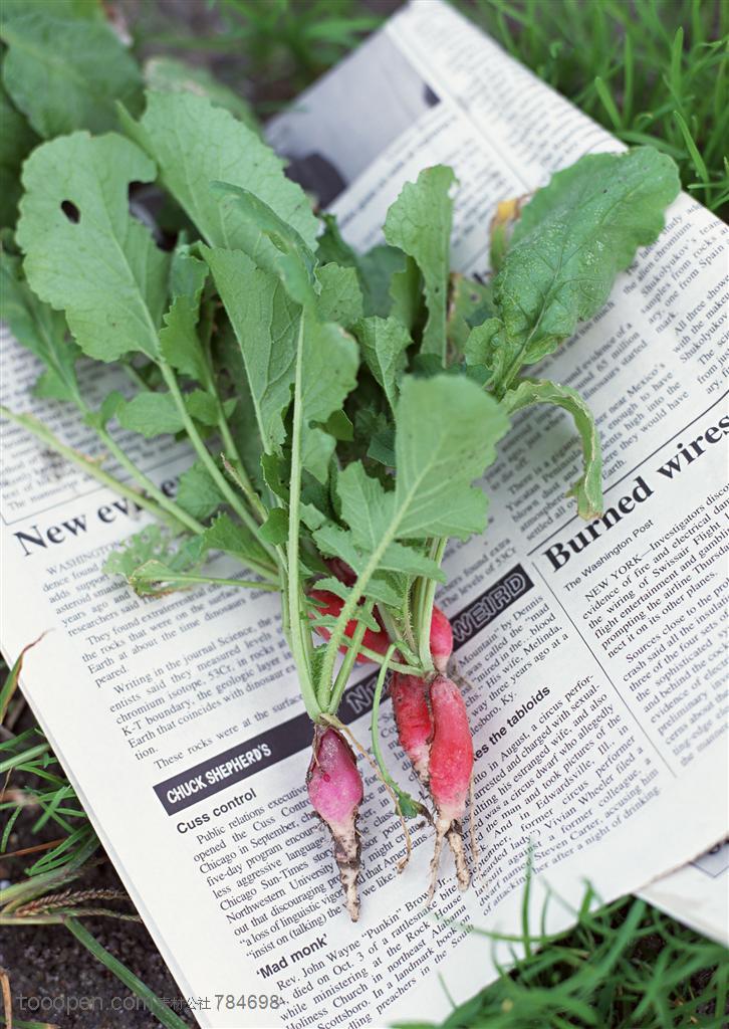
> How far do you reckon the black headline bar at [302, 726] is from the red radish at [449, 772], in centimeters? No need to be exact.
4cm
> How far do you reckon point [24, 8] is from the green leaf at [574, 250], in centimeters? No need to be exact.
17cm
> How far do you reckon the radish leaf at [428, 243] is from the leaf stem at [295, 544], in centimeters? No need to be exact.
8cm
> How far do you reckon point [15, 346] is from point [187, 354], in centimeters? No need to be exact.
6cm
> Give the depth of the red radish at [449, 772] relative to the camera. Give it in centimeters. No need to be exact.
31cm
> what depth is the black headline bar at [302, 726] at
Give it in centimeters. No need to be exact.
33cm
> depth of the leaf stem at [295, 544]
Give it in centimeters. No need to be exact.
30cm
